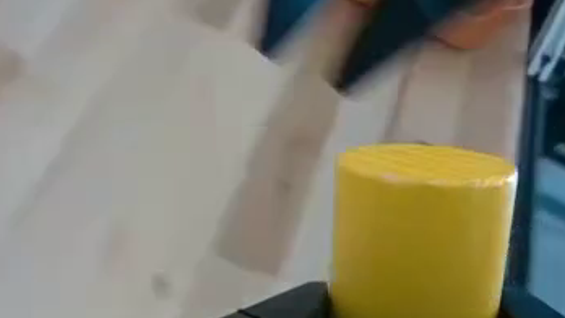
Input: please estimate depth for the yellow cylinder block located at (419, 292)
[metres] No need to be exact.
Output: 0.08 m
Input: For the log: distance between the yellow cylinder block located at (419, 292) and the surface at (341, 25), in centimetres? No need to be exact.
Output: 35 cm
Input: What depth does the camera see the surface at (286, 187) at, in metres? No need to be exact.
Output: 0.32 m
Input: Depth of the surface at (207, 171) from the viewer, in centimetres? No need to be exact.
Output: 32 cm
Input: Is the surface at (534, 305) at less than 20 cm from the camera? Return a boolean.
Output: true
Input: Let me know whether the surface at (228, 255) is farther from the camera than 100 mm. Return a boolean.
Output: true
